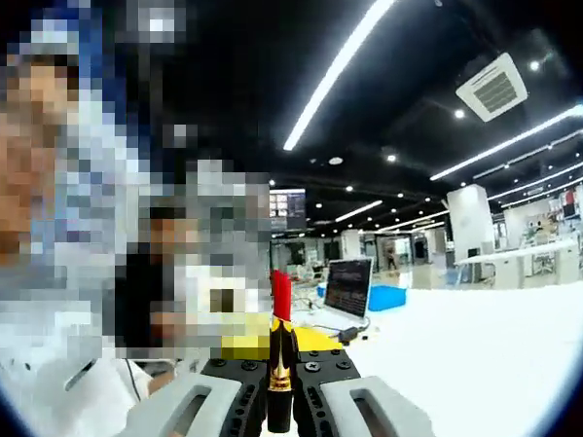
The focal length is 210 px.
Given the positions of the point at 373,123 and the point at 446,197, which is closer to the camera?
the point at 373,123

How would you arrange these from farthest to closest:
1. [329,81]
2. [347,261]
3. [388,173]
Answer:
[388,173]
[329,81]
[347,261]

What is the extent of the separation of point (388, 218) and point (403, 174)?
1759mm

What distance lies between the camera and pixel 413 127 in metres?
2.54

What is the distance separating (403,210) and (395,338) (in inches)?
223.83

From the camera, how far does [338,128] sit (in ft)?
8.93

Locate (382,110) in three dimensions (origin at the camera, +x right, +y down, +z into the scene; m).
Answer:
(1.218, -1.461, 2.296)

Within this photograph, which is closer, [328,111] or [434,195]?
[328,111]

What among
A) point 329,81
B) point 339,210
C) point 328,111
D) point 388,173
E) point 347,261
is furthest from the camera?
point 339,210

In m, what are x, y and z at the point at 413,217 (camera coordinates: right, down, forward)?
(3.501, -0.068, 5.183)

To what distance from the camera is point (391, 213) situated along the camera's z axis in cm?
537.2

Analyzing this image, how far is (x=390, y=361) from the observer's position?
0.37 meters

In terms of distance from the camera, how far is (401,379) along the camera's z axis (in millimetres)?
280

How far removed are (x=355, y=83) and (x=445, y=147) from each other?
2.29 meters

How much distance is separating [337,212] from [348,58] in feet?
14.06

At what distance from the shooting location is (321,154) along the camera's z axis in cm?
331.1

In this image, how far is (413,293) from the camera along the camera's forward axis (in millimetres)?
1069

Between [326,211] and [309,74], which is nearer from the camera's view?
[309,74]

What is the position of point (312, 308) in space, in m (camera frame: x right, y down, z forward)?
(0.122, 0.497, 1.065)

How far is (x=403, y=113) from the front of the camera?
2.28 metres

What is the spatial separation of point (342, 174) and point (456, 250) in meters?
3.82

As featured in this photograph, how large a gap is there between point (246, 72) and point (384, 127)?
2.05 m

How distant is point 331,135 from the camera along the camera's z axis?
2867 millimetres
